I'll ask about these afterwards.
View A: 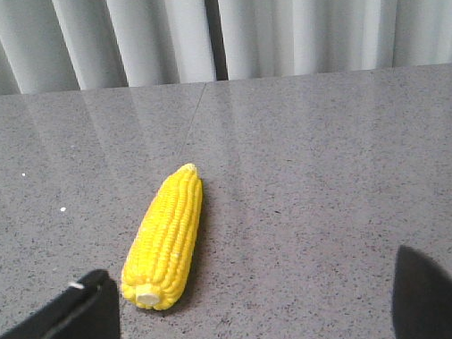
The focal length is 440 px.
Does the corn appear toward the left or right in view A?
Left.
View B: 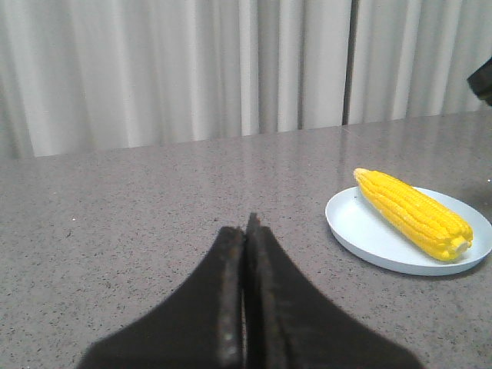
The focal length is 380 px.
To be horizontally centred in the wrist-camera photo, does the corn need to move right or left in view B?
Left.
